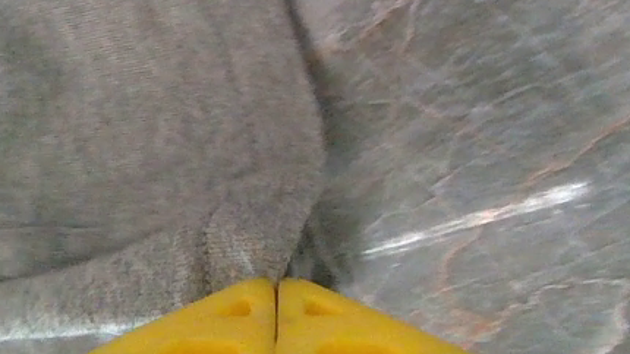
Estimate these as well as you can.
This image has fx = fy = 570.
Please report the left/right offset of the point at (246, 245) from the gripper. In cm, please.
Just about 0.8 centimetres left.
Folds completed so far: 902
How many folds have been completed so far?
902 folds
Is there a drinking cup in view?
No, there isn't.
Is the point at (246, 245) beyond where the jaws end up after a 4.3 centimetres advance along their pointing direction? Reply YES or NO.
NO
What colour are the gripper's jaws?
Yellow
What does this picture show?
A close-up of yellow gripper jaws at the edge of a grey knitted-looking fabric lying on a grey, veined, marble-like surface.
